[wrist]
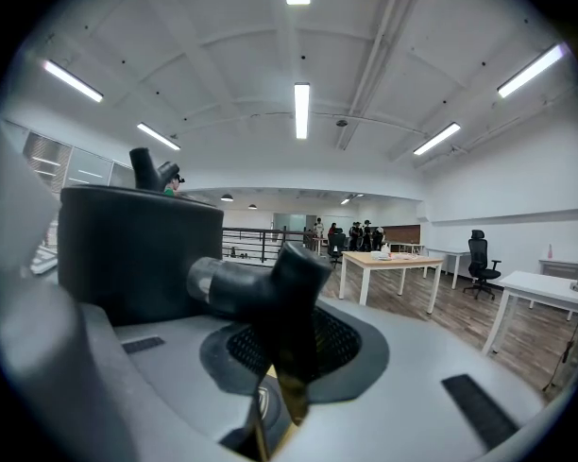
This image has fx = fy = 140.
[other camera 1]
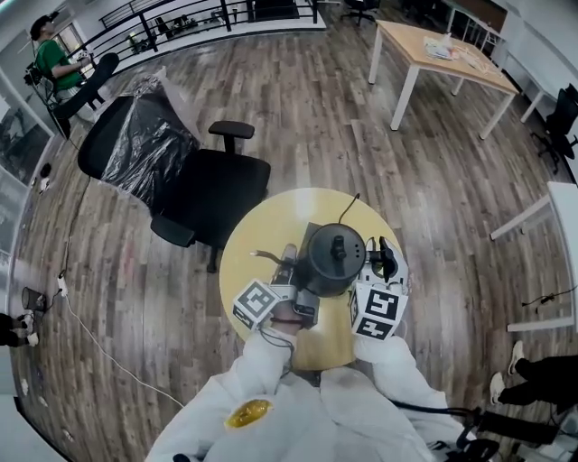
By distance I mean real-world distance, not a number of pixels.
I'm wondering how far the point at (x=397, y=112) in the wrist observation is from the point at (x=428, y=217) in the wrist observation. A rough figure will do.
They're about 11 feet apart.
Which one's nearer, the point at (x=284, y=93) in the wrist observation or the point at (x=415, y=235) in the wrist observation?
The point at (x=284, y=93) in the wrist observation is in front.
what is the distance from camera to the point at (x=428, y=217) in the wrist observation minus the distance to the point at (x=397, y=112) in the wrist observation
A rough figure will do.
Roughly 5 feet farther from the camera.
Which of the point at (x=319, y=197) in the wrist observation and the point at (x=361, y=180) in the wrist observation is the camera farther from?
That's the point at (x=319, y=197) in the wrist observation.
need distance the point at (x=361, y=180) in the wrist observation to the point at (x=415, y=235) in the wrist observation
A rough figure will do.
Roughly 9 feet in a straight line.
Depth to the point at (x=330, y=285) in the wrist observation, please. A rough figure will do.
I'd say 9 feet.
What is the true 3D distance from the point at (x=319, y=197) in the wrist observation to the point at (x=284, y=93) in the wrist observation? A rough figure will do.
Best guess: 11 feet.
